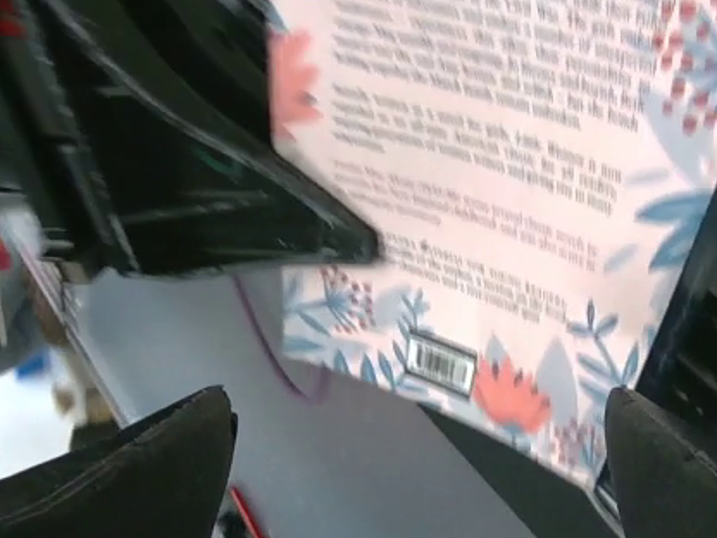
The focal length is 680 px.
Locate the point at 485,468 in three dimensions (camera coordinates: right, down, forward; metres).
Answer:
(0.064, 0.101, 0.334)

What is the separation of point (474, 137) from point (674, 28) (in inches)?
2.21

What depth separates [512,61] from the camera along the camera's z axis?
0.161 m

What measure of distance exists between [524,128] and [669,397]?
5.54 inches

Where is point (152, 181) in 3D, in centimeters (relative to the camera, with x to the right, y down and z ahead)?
(-6.3, -2.7, 22.2)

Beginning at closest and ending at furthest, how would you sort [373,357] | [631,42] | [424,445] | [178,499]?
[178,499]
[631,42]
[373,357]
[424,445]

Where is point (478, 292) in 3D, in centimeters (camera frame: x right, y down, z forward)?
(3.6, 0.7, 20.0)

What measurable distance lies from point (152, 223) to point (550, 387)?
5.36 inches

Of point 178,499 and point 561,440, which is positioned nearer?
point 178,499

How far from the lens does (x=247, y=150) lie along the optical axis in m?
0.210

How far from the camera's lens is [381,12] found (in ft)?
0.571

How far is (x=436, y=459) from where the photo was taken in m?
0.365

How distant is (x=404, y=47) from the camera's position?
0.577ft

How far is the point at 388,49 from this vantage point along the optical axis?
0.178m

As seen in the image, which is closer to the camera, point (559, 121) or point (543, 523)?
point (559, 121)

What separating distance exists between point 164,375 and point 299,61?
55.1cm

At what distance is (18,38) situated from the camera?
0.197 meters

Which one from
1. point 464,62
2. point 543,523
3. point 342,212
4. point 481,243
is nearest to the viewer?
point 464,62

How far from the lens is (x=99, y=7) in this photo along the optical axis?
7.87 inches

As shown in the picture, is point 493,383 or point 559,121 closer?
point 559,121

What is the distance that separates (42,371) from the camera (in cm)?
258.6

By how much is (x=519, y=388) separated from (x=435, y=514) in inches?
7.83

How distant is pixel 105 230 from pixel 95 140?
2.8 cm
